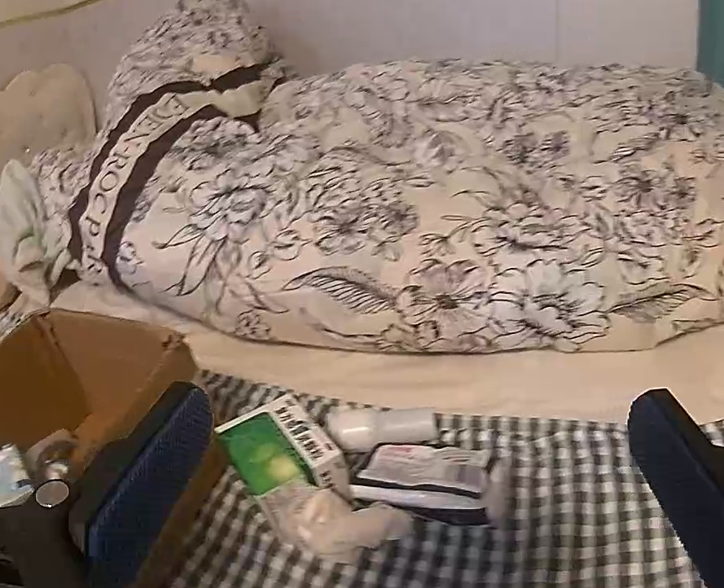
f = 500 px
Q1. Judging from the image, how far is the surface at [366, 59] from the surface at [204, 203]? Answer in centimeters. Digits only.
A1. 76.5

Q2. Judging from the image, how far is the surface at [533, 120] from the surface at [23, 16]? Answer in centimeters. Digits only.
A2. 179.5

Q3. Judging from the image, how far is the surface at [81, 111] from the surface at [204, 72]? Answer in centimeters. Digits only.
A3. 113.1

Q4. Guess how far the surface at [204, 203] is from the lens. Answer in centimeters. Digits only.
A4. 61.6

Q5. Judging by depth only, is the surface at [398, 203] nearer to the viewer than the surface at [204, 72]? Return a boolean.
A5. true

Q6. Say the depth of the surface at [533, 120]. Answer in centimeters. Digits only.
A6. 67.1

Q7. I want to know how far the surface at [81, 111] is from the camera. Answer in centimeters. Digits only.
A7. 159.7

Q8. Is the surface at [366, 59] out past 70 centimeters from the camera? Return a boolean.
A8. true

